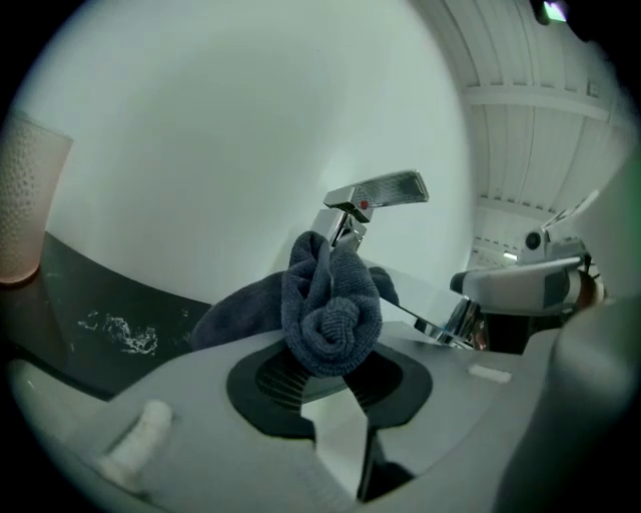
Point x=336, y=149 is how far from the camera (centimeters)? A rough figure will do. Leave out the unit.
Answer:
20
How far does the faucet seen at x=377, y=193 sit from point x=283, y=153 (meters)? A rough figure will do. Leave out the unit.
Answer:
0.12
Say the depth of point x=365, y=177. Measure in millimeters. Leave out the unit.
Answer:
243
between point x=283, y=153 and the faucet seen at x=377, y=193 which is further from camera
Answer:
point x=283, y=153
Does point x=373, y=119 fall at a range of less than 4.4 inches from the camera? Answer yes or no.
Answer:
No.
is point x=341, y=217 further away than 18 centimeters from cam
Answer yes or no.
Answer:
No.
